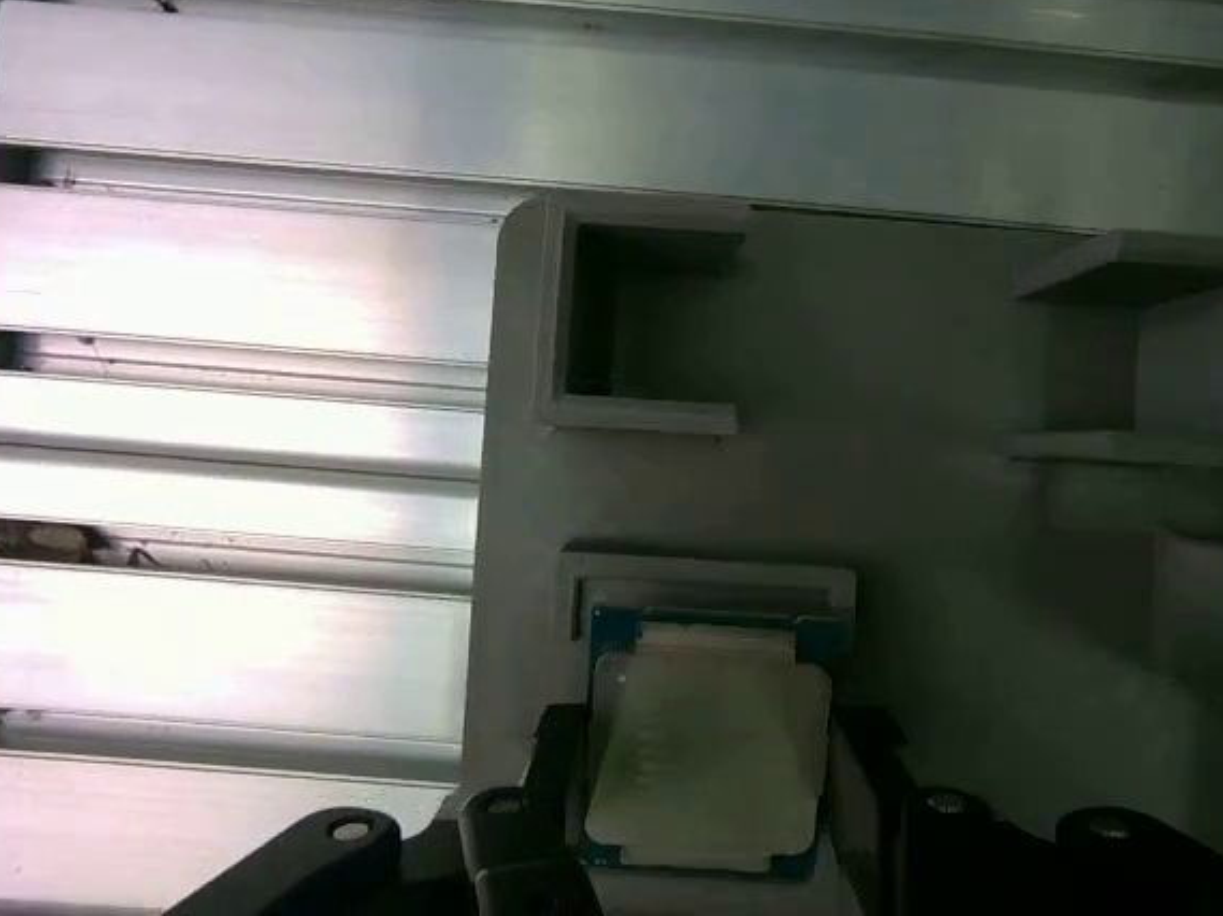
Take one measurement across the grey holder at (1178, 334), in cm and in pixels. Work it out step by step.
Real size ≈ 3.8 cm
Edges: (1155, 462), (1165, 234)
Size in the image = √((1165 - 1155)² + (462 - 234)²) = 228 px
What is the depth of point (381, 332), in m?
0.18
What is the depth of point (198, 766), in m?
0.18
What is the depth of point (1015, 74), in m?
0.18
